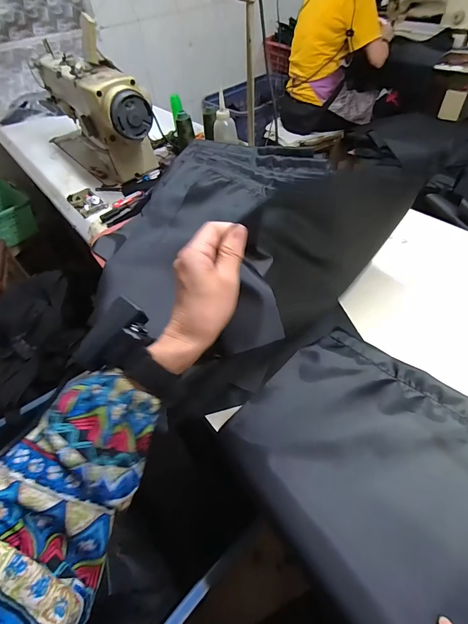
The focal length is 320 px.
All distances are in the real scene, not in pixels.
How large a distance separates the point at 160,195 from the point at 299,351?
43.7 centimetres

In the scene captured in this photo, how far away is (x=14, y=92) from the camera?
4.302ft

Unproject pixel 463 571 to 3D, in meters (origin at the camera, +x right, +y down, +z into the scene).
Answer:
(0.199, 0.226, 0.274)

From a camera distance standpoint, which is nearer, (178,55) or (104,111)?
(104,111)

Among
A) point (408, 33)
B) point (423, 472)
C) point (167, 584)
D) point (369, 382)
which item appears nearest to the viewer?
point (423, 472)

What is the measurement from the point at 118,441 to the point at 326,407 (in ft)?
0.773

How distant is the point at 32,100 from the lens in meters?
1.184

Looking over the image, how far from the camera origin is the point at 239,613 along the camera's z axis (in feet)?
2.483

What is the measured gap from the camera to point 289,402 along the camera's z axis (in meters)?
0.385

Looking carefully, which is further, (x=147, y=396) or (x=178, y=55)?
(x=178, y=55)

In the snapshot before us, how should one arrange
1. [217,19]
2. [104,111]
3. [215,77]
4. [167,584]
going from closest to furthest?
[167,584] < [104,111] < [217,19] < [215,77]

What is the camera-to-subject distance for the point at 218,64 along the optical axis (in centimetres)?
192.5

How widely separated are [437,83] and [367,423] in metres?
1.628

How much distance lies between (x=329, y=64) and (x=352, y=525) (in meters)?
1.651

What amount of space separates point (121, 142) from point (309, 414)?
0.718 m

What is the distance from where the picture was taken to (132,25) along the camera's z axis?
5.042ft

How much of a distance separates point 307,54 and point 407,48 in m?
0.435

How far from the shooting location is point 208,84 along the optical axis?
198.2cm

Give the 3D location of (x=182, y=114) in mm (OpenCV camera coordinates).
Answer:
(-126, -482, 783)

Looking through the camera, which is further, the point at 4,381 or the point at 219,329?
the point at 4,381

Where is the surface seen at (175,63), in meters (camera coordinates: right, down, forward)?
(-0.328, -1.396, 1.806)

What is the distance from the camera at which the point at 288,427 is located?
37.0cm

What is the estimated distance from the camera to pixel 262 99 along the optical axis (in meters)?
1.995
